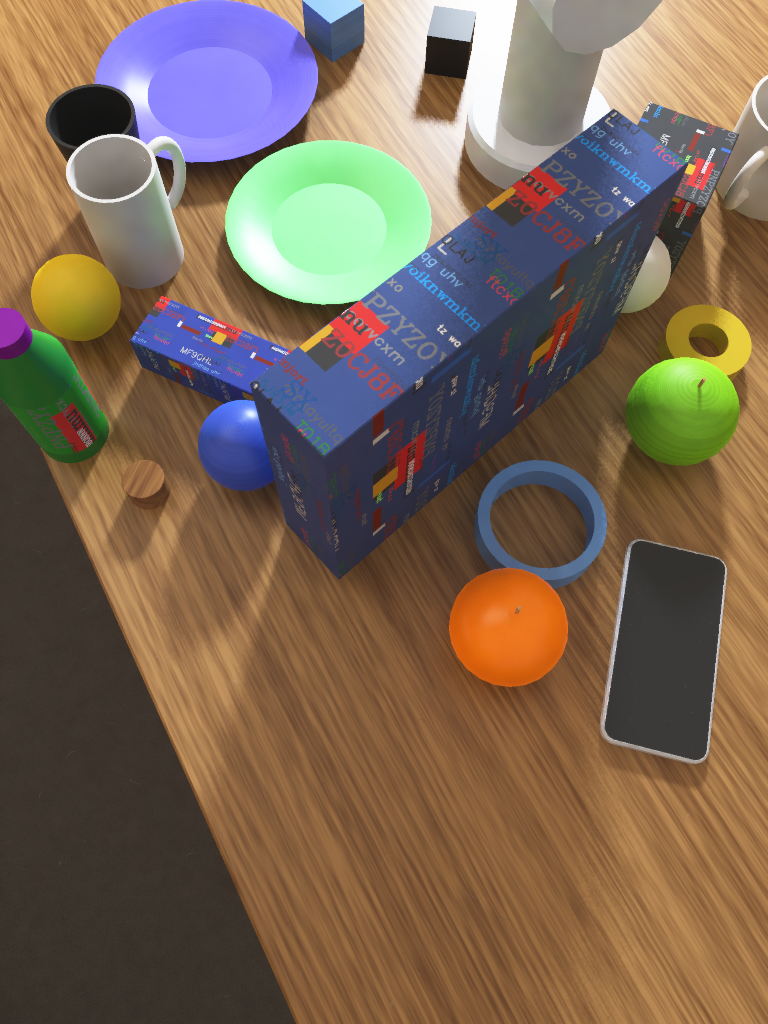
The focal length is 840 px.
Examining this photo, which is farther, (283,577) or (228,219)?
(228,219)

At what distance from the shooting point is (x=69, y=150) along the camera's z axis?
2.144ft

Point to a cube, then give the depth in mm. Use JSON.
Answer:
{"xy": [334, 26], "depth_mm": 778}

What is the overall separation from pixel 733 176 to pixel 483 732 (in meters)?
0.524

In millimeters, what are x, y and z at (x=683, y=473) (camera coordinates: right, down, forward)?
(232, -30, 651)

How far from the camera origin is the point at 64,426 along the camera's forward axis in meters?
0.599

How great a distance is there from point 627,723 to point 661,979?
15.4cm

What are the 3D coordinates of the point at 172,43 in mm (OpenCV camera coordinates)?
(-203, -449, 806)

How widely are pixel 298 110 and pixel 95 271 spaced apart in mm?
259

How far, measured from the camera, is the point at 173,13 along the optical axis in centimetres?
80.8

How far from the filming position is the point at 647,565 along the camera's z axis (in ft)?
2.012

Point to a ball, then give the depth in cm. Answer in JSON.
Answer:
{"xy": [235, 447], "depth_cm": 58.4}

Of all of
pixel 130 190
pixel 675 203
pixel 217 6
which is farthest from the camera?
pixel 217 6

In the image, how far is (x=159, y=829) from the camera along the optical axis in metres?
1.171

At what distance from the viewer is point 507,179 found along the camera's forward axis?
2.420ft

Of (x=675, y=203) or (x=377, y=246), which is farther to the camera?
(x=377, y=246)

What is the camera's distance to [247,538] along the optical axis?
24.64 inches

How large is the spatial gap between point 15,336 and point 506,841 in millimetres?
449

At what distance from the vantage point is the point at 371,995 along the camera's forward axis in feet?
1.689
